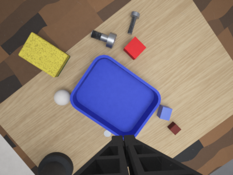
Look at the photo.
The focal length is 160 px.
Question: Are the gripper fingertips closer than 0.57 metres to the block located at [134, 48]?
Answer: yes

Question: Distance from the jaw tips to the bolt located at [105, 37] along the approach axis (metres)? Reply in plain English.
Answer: Still 0.259 metres.

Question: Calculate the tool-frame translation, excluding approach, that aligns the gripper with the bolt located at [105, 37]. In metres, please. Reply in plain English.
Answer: That's 0.021 metres left and 0.137 metres up.

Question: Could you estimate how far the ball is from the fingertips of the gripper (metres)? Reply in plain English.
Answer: The gap is 0.279 metres.

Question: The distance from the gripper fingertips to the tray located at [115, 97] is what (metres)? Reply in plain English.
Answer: The fingertips are 0.284 metres from the tray.

